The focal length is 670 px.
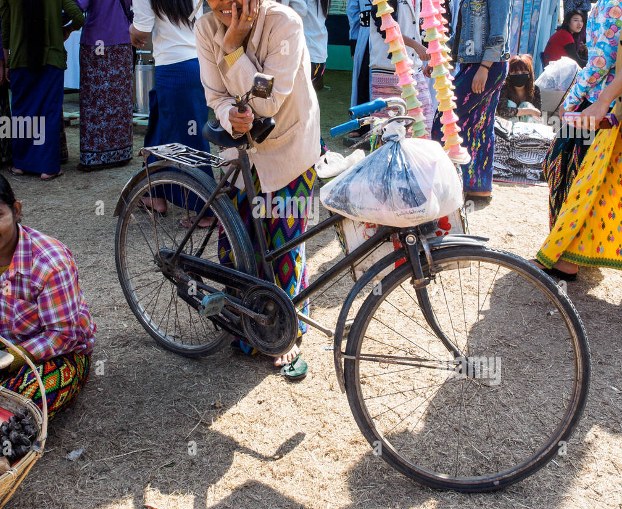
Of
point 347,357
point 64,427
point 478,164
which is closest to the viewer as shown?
point 347,357

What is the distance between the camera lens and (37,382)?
8.12 feet

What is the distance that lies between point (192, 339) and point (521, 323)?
5.51ft

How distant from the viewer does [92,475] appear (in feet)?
7.95

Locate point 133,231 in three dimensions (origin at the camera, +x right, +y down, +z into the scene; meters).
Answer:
(-1.27, -0.17, 4.77)

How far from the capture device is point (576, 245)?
3.89 meters

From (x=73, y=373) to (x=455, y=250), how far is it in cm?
156

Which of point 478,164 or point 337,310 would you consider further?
point 478,164

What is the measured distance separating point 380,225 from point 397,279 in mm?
227

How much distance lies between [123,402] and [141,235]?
6.90ft

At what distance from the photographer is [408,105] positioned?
2543 mm

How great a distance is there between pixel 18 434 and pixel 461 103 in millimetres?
4120

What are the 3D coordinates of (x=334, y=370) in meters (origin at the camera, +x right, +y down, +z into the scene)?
(0.11, 0.53, 3.13)

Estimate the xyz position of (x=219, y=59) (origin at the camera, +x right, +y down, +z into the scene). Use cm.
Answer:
(-36, -77, 262)

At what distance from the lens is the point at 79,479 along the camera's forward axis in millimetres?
2404

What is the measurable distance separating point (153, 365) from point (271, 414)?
0.68m

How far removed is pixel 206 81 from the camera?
268 centimetres

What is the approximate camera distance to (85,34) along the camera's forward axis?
5601mm

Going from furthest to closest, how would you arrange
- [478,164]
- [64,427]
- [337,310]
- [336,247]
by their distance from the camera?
[478,164], [336,247], [337,310], [64,427]

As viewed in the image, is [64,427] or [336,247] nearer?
[64,427]

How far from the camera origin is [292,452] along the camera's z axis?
2.57 metres

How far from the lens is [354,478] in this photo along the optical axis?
243 centimetres
